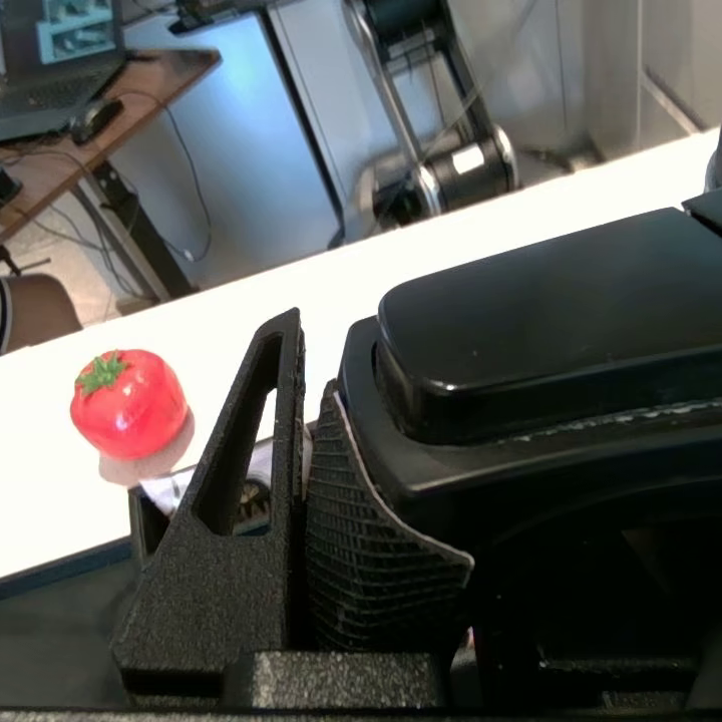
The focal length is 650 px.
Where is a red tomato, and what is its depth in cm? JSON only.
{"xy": [126, 403], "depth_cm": 43.0}
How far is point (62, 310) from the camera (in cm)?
135.8
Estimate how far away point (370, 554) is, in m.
0.070
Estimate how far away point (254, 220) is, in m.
1.856
